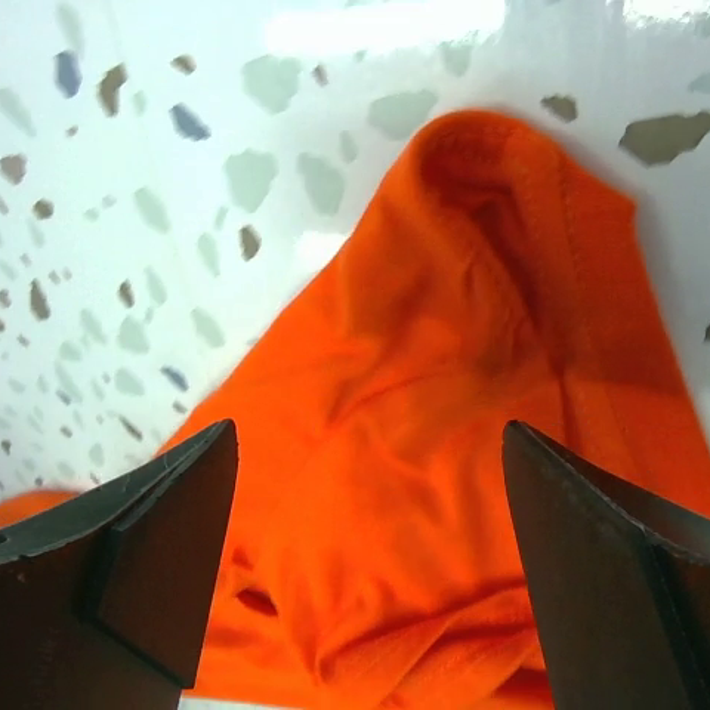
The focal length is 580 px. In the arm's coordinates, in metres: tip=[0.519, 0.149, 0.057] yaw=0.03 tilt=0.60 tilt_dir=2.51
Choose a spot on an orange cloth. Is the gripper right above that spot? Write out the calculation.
Orange cloth: pixel (485, 302)
Spot straight below the gripper: (432, 363)
Error right in the image: about 0.016 m
Error up in the image: about 0.025 m
Image right, in the arm's axes = (cos(yaw), sin(yaw)) = (cos(0.03), sin(0.03)) = (1.000, 0.030)
Image up, in the arm's axes = (-sin(yaw), cos(yaw)) = (-0.030, 1.000)
Move = error right * image right + error up * image up = 0.016 * (1.000, 0.030) + 0.025 * (-0.030, 1.000) = (0.015, 0.025) m
New position = tip + move = (0.519, 0.149) + (0.015, 0.025) = (0.534, 0.174) m
Length of the move = sqrt(0.015^2 + 0.025^2) = 0.029 m
Lined up (within 0.02 m)? 0.029 >= 0.02, so no
